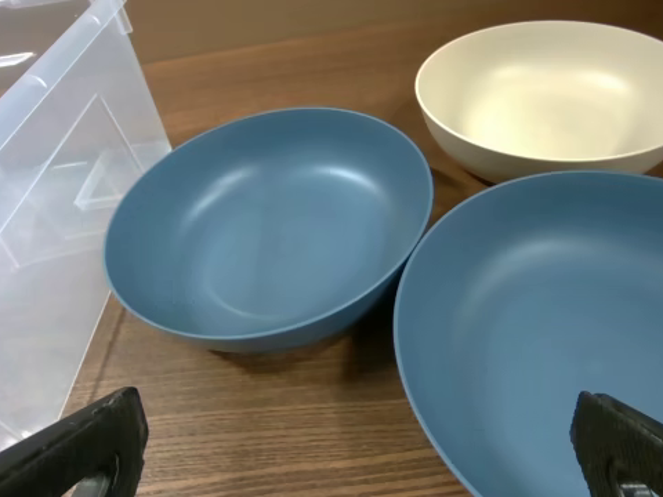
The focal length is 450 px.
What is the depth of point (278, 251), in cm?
30.8
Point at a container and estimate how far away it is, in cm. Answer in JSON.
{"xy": [50, 138], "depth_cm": 23.6}
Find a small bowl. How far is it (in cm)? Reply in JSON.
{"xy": [554, 95], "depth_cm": 39.7}
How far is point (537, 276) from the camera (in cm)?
27.0
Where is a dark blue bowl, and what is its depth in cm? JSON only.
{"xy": [265, 232], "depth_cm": 32.2}
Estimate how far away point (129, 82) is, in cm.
32.2
